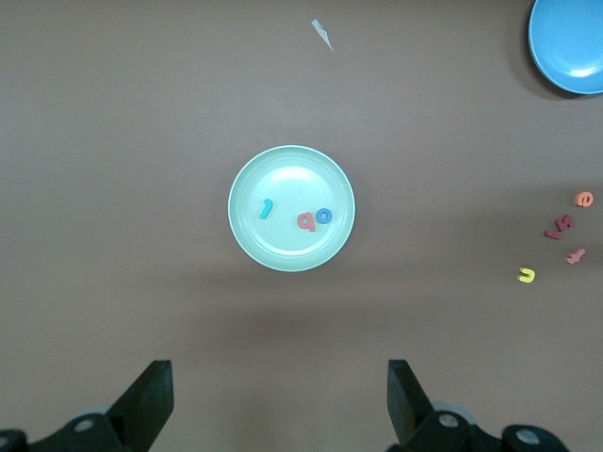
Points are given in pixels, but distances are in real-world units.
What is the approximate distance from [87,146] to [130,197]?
0.103 meters

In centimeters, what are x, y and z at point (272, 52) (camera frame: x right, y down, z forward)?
(-4.9, -27.6, 56.3)

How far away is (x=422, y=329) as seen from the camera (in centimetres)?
62.7

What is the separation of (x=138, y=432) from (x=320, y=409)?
0.584m

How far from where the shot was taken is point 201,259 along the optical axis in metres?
0.602

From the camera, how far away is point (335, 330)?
0.623m

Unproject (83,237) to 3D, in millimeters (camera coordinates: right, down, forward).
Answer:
(-361, 13, 593)

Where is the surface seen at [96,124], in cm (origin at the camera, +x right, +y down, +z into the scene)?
(-32.7, -16.6, 57.0)

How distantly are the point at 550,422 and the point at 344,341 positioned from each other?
41.1 centimetres

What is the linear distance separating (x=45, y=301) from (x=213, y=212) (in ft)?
1.055

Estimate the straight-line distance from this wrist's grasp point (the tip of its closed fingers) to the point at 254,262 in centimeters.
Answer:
44.6

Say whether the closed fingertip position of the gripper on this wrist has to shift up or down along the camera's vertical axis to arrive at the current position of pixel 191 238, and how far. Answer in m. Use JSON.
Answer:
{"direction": "up", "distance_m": 0.048}

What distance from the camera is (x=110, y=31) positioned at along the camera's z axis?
1.815 feet

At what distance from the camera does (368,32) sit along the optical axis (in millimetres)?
564

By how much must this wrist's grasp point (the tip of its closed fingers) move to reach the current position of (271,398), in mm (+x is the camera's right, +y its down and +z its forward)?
(-47, 233, 472)

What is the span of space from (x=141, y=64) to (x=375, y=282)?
20.07 inches

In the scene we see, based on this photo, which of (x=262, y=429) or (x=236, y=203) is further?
(x=262, y=429)

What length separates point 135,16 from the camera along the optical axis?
551 mm

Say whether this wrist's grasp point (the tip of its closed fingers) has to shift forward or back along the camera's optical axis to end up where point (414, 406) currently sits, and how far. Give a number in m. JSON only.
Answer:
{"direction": "back", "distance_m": 0.050}

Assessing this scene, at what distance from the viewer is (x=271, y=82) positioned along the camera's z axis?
56.9 cm

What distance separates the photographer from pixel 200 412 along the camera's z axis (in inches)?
25.08

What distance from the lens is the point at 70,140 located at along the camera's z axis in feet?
1.878

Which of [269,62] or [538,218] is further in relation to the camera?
[538,218]

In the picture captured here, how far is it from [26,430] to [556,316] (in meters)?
0.944
